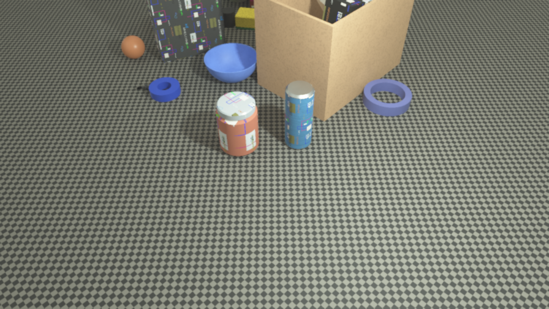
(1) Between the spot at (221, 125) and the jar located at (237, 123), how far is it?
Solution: 3.4 centimeters or so.
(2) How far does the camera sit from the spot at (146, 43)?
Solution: I'd estimate 114.3 centimeters.
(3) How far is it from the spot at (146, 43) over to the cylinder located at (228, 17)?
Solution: Approximately 23.3 centimeters.
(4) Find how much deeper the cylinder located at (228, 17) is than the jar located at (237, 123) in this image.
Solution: By about 39.8 centimeters.
